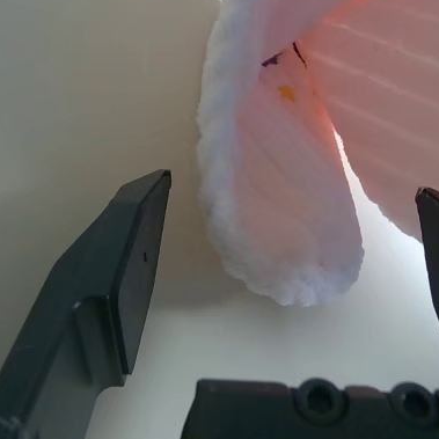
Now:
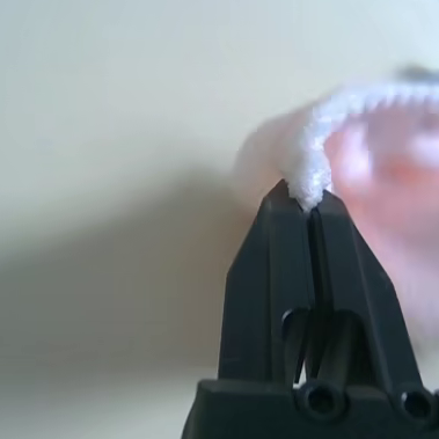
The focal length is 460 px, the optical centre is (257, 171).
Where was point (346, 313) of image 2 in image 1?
on the gripper
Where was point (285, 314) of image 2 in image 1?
on the gripper
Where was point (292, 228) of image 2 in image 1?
on the gripper
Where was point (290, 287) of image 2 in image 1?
on the gripper
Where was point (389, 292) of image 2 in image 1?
on the gripper
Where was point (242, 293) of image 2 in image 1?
on the gripper
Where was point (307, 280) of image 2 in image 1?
on the gripper
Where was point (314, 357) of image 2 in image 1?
on the gripper
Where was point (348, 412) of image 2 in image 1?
on the gripper
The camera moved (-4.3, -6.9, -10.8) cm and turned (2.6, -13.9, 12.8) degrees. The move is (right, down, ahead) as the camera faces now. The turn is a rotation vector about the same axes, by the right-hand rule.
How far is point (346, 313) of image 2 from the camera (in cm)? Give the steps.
Same point in image 1: it moves with the camera, so can't triangulate
Depth ≈ 8.3 cm
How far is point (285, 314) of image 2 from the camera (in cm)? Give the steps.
Same point in image 1: it moves with the camera, so can't triangulate
Depth ≈ 8.1 cm
